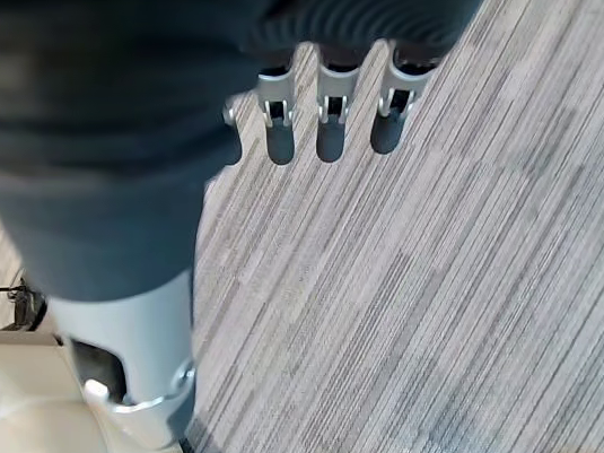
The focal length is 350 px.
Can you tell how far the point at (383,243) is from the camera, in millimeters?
Approximately 634 mm.
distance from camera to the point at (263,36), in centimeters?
It's about 6.0 cm away.
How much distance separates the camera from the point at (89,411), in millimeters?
Approximately 761 mm.
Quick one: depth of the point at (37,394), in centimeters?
The depth is 71.9 cm.
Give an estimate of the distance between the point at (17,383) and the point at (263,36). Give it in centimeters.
That's roughly 97.5 cm.
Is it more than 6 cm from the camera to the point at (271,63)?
Yes.
